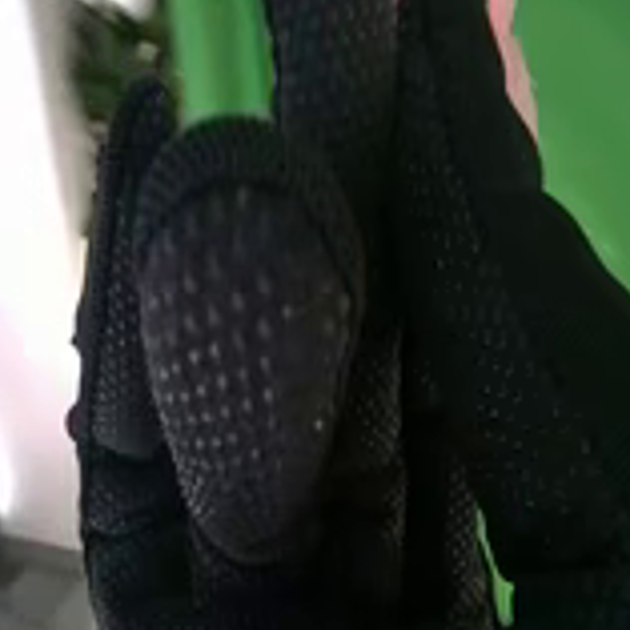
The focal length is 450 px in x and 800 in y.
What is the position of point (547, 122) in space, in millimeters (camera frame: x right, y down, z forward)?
(510, -238, 1043)

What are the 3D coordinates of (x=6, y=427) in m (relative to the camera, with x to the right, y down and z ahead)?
(-2.188, 0.445, 3.032)

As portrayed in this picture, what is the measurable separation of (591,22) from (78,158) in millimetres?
2709

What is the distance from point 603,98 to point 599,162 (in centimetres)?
7.5

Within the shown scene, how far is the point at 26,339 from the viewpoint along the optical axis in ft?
9.37

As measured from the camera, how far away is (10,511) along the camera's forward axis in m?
3.17

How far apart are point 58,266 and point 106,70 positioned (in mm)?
740

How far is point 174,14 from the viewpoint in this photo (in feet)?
4.17

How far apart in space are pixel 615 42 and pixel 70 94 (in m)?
2.75

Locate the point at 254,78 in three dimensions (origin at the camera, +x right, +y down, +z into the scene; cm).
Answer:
(-17.4, -37.9, 130.2)

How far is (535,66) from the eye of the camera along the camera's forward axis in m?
1.03

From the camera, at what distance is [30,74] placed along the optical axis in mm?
2507

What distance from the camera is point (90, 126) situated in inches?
108.72

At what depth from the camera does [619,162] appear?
1011mm

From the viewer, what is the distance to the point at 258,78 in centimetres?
130.2

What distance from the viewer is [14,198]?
2.68 metres

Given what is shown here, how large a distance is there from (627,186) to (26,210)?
2.96m

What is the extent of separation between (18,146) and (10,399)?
3.364 ft
